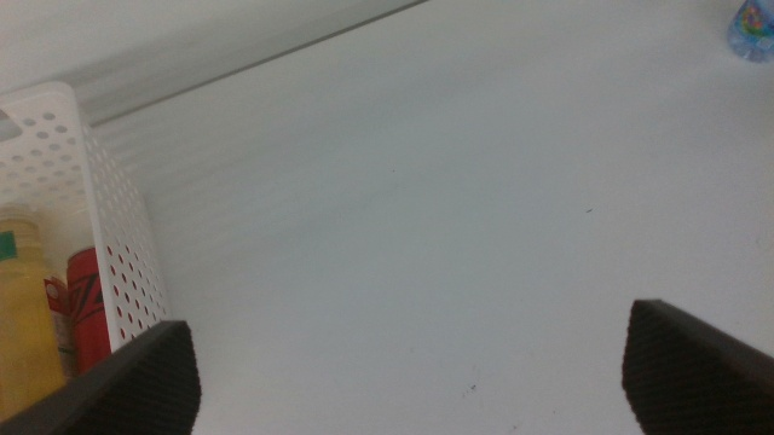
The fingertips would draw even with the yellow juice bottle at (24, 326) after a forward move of 252 millimeters.
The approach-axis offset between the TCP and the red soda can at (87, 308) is 258 millimeters.
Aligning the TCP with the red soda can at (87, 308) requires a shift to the left.
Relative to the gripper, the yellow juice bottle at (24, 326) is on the left.
